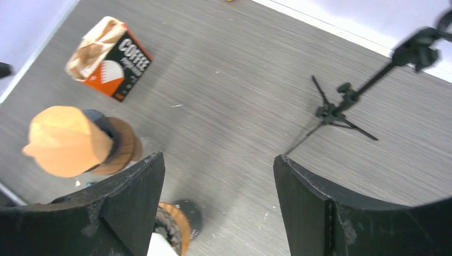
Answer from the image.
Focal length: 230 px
Checking alignment with the brown filter at (68, 146): does the arm go left or right? Reply in plain English. Answer: Looks like left.
The brown filter at (68, 146): how far in front of the fingers, along the direction the hand points? Reply in plain English. Answer: Estimated 9.5 cm.
